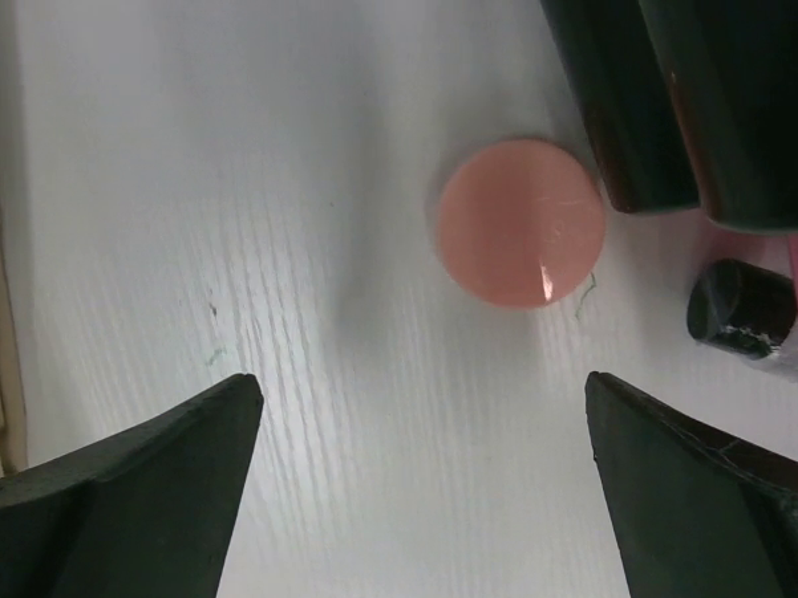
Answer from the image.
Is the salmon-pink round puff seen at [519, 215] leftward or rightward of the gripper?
right
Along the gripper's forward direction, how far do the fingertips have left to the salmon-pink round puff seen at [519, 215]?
approx. 6.1 centimetres
